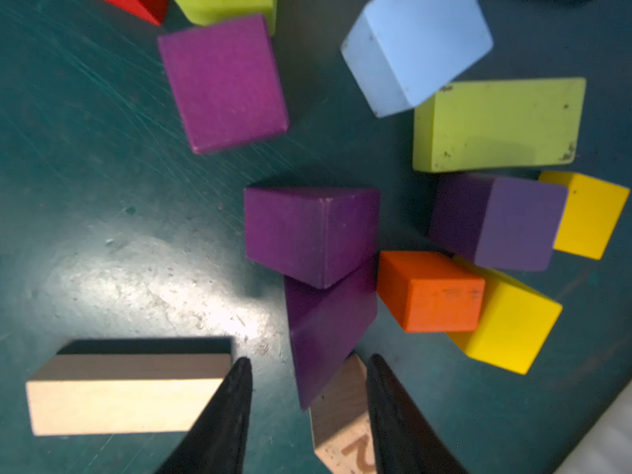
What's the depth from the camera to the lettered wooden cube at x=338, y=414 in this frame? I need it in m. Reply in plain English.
In camera coordinates, the lettered wooden cube at x=338, y=414 has a depth of 0.115 m.
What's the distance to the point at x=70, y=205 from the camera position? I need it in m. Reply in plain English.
The camera sees the point at x=70, y=205 at a depth of 0.098 m.
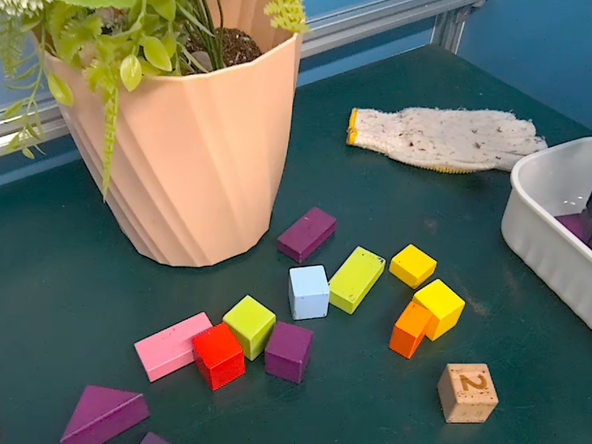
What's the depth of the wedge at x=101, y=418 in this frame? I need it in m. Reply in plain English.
In camera coordinates, the wedge at x=101, y=418 has a depth of 0.301 m.
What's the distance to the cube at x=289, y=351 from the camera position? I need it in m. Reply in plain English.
The camera sees the cube at x=289, y=351 at a depth of 0.339 m.
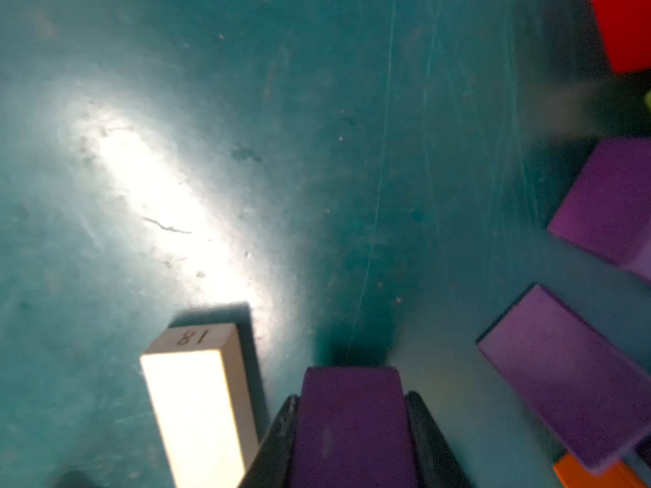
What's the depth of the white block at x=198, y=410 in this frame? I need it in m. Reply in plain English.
In camera coordinates, the white block at x=198, y=410 has a depth of 0.100 m.
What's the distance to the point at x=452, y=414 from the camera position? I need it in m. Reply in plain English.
The camera sees the point at x=452, y=414 at a depth of 0.112 m.
